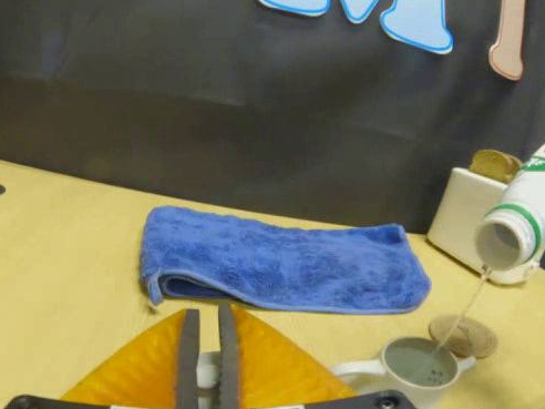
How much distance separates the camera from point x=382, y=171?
Roughly 28.7 in from the viewpoint.

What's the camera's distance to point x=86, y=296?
11.9 in or so.

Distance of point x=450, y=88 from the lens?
Maybe 26.5 in.

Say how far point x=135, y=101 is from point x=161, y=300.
~17.6 in

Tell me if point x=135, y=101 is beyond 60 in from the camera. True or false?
False.

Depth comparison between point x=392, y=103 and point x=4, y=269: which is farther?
The more distant is point x=392, y=103.

